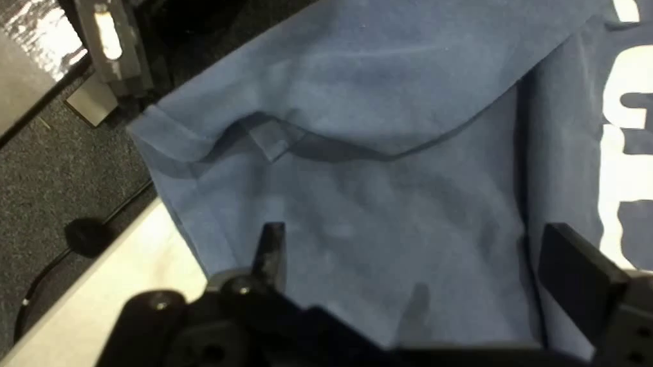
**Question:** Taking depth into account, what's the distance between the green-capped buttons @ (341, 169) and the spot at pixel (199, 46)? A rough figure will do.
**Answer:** Not in this picture

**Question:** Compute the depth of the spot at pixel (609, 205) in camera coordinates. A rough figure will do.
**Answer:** 29cm

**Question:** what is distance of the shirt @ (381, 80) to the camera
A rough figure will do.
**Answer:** 22cm

